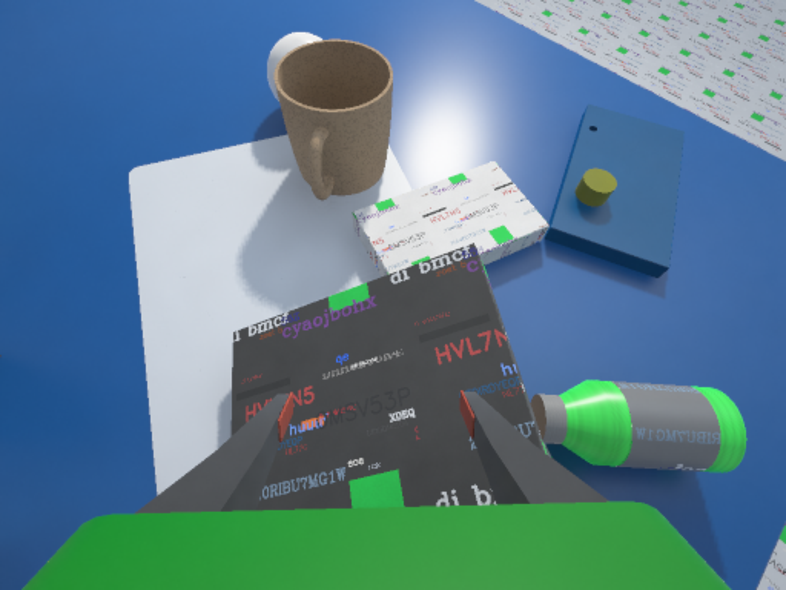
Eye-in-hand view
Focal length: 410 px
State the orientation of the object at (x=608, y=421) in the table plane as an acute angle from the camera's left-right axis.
about 3 degrees
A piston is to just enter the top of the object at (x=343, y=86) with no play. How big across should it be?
about 3 inches
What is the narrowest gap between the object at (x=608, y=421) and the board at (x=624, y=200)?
about 4 inches
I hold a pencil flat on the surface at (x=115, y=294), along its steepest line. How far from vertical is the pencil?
about 90 degrees
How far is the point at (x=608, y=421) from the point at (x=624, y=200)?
about 9 inches
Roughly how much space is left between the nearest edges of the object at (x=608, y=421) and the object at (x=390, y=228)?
about 4 inches
